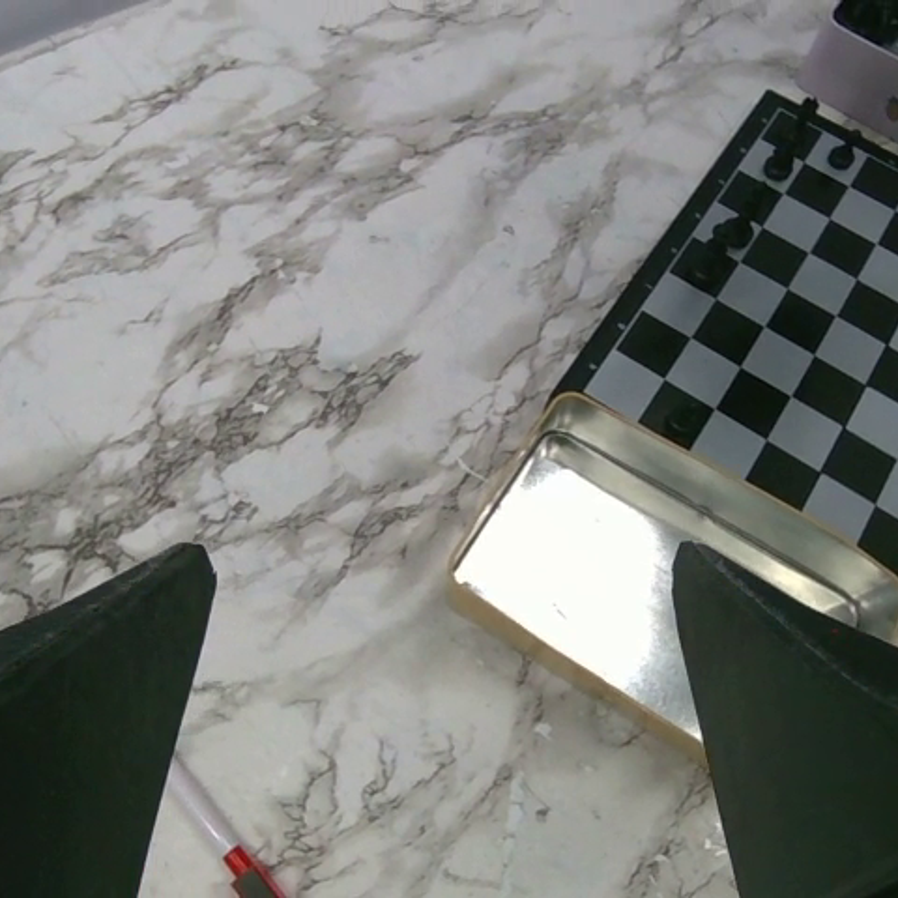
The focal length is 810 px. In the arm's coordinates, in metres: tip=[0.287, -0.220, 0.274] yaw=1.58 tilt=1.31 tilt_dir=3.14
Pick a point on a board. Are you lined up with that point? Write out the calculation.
Board: pixel (816, 354)
Going straight down, the gripper lands at: (430, 732)
Error right in the image ≈ 0.213 m
Error up in the image ≈ 0.200 m
Image right, in the arm's axes = (cos(yaw), sin(yaw)) = (cos(1.58), sin(1.58)) = (-0.009, 1.000)
Image up, in the arm's axes = (-sin(yaw), cos(yaw)) = (-1.000, -0.009)
Move = error right * image right + error up * image up = 0.213 * (-0.009, 1.000) + 0.200 * (-1.000, -0.009) = (-0.202, 0.211) m
New position = tip + move = (0.287, -0.220) + (-0.202, 0.211) = (0.085, -0.009) m
Length of the move = sqrt((-0.202)^2 + 0.211^2) = 0.292 m
Lined up (within 0.02 m)? 0.292 >= 0.02, so no
